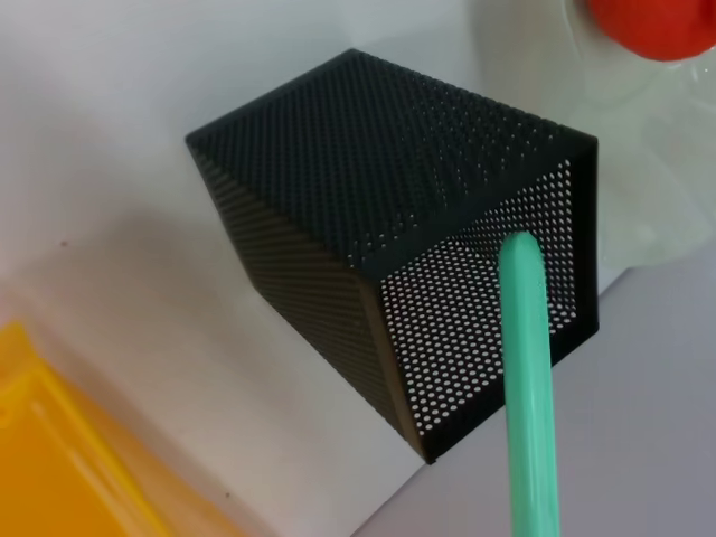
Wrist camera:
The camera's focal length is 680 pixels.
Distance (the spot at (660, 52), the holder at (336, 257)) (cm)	20.4
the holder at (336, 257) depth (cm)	15.7
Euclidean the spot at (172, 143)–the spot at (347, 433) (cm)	17.6
